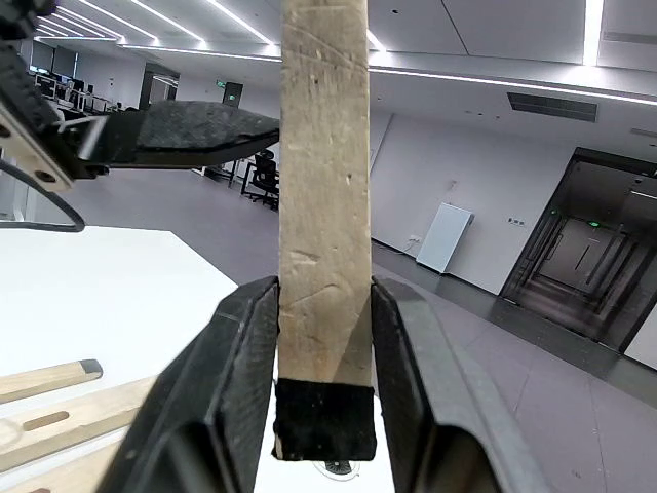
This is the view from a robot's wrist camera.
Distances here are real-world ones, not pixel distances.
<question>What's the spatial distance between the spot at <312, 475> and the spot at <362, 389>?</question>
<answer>27.7 centimetres</answer>
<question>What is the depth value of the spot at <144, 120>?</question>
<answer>13.5 centimetres</answer>
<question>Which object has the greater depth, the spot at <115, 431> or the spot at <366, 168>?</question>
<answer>the spot at <115, 431></answer>
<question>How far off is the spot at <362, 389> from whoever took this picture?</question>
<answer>9.5 centimetres</answer>
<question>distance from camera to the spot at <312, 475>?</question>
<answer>31.1 centimetres</answer>
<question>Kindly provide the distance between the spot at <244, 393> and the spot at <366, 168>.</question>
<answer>7.4 centimetres</answer>
